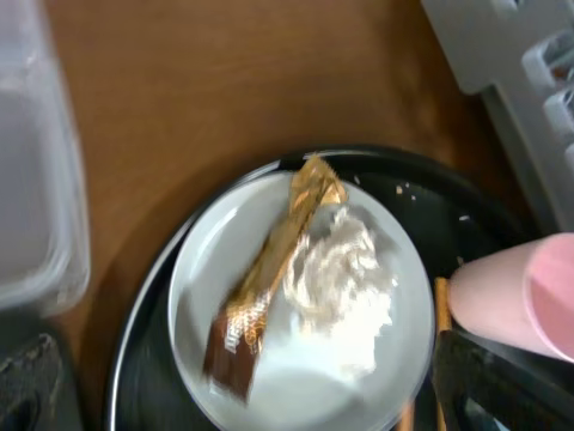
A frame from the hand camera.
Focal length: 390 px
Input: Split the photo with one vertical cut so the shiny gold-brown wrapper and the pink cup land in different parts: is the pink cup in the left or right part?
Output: right
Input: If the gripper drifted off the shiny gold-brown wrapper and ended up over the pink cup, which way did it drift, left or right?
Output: right
